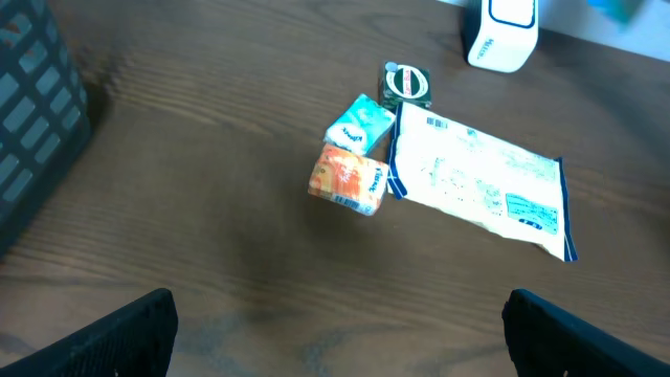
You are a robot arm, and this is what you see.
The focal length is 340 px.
Looking at the image, is the light-blue packet at (357,131) situated on the gripper's left or right? Return JSON.
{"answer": "right"}
How far past the fingertips, in the pointing direction, is the small barcode at (433,122)? Answer in inches. Return JSON.
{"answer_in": 12.1}
By how much should the gripper move forward to bring its tips level with the light-blue packet at (357,131)? Answer in inches. Return JSON.
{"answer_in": 11.4}
Gripper needs to go left or right to reach the small barcode at (433,122)? Return JSON.
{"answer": "right"}
